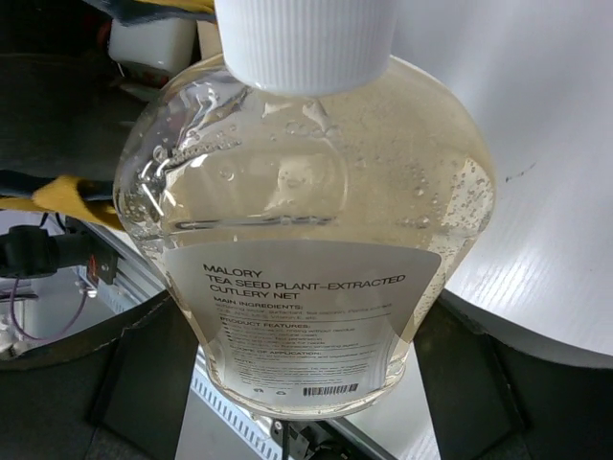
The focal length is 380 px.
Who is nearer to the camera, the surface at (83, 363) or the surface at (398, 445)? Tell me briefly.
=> The surface at (83, 363), by the look of it.
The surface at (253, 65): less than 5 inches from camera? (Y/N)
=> Y.
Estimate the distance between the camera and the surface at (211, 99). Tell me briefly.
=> Approximately 3.0 inches.
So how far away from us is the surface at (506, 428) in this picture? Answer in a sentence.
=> The camera is 2.9 inches from the surface at (506, 428).
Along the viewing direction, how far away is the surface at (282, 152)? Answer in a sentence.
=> I'd estimate 2.7 inches.
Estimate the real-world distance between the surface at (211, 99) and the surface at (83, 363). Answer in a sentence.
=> It comes to 2.2 inches.
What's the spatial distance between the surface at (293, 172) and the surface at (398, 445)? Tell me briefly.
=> Somewhere around 15.5 inches.
